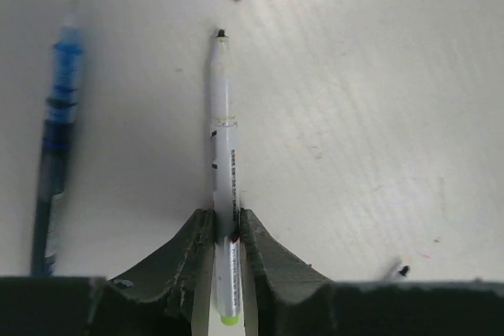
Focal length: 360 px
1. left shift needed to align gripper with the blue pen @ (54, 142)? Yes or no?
yes
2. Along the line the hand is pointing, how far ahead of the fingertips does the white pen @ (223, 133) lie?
15 mm
